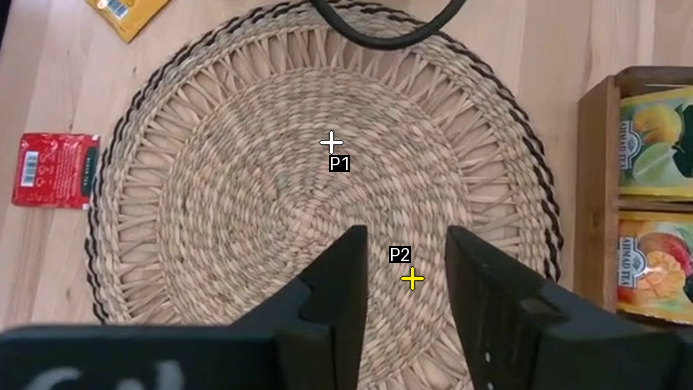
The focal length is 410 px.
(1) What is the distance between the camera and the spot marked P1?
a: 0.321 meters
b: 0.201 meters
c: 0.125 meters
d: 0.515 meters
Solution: a: 0.321 meters
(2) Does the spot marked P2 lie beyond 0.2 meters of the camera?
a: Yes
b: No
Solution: a: Yes
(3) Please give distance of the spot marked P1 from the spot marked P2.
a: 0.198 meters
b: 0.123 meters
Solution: b: 0.123 meters
